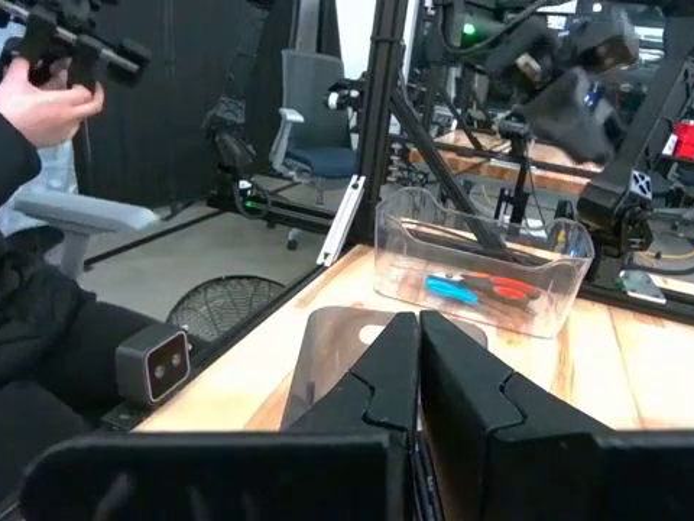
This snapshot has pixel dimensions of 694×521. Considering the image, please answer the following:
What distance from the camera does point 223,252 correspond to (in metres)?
2.739

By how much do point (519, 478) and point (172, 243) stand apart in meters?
2.916

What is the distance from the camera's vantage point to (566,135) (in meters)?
0.433

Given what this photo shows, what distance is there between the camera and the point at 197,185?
3.350m

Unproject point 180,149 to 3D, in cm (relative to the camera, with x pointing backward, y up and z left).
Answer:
(-315.0, 72.1, 108.1)

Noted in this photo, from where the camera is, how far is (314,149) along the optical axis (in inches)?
116.11

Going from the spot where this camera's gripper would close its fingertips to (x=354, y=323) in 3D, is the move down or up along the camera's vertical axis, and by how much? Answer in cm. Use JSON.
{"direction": "down", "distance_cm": 3.2}

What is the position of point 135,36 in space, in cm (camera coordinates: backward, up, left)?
(-268.7, 123.9, 116.9)

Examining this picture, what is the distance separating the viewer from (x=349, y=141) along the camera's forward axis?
3.029 meters

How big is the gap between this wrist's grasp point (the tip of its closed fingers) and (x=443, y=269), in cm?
45.5

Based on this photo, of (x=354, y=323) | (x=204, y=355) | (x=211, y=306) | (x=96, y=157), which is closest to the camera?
(x=354, y=323)

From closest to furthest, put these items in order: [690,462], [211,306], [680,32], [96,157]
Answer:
1. [690,462]
2. [680,32]
3. [211,306]
4. [96,157]

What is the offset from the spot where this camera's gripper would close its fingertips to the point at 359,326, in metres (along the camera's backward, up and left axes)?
(-0.272, -0.034, 0.009)

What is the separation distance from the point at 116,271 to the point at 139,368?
2.274 m

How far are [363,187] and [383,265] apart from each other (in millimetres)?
170

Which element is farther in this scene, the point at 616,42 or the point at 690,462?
the point at 616,42

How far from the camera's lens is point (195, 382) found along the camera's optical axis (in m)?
0.398

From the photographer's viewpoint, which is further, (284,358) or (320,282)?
(320,282)

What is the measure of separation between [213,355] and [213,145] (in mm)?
456

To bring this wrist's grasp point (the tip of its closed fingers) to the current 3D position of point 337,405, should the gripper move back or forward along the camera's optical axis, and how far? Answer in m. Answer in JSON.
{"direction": "back", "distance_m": 0.043}

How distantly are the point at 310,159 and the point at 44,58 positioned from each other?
2.346 meters

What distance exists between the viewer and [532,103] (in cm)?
42.8

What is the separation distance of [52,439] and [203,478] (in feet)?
1.372

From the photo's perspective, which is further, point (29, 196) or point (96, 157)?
point (96, 157)

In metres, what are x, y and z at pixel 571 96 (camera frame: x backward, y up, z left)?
(-0.418, 0.152, -0.208)

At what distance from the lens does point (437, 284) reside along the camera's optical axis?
0.562m

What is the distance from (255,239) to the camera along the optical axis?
298.6cm
